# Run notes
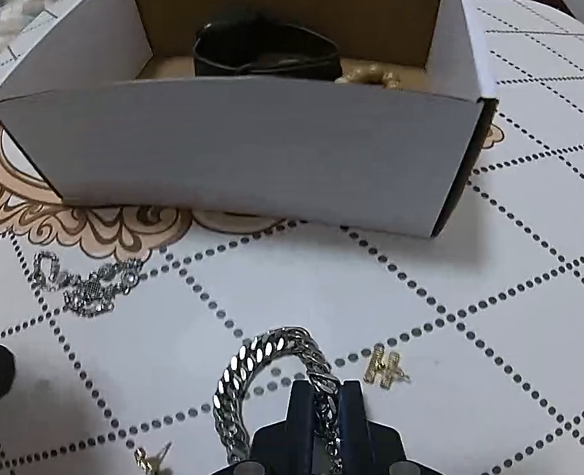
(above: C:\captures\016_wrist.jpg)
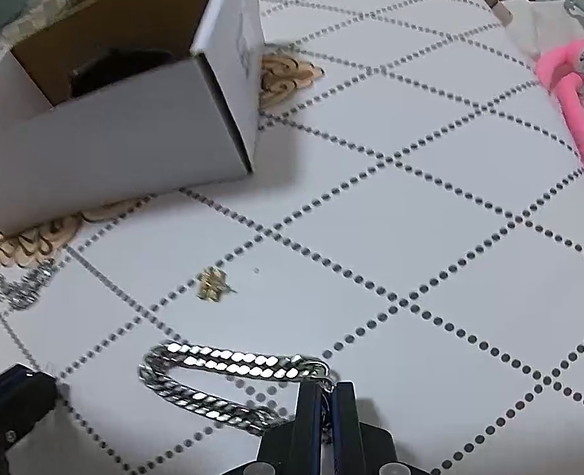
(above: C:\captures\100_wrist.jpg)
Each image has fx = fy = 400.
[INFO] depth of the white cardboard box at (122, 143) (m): 0.160
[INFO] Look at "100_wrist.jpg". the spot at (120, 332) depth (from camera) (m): 0.161
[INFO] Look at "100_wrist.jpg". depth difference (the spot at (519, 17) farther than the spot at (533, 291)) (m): 0.442
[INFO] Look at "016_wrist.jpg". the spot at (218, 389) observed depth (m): 0.128
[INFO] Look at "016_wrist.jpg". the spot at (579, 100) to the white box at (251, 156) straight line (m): 0.215
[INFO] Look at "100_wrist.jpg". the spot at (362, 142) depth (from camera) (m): 0.184
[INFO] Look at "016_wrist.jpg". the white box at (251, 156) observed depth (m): 0.131
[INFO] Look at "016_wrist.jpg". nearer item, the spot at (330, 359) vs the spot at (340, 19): spot at (330, 359)
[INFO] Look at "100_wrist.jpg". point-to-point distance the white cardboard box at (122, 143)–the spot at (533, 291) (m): 0.180
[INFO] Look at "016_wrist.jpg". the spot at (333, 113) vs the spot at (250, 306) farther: spot at (250, 306)
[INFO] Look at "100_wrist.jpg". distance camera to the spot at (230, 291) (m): 0.159
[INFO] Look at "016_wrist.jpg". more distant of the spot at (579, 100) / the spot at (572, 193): spot at (579, 100)
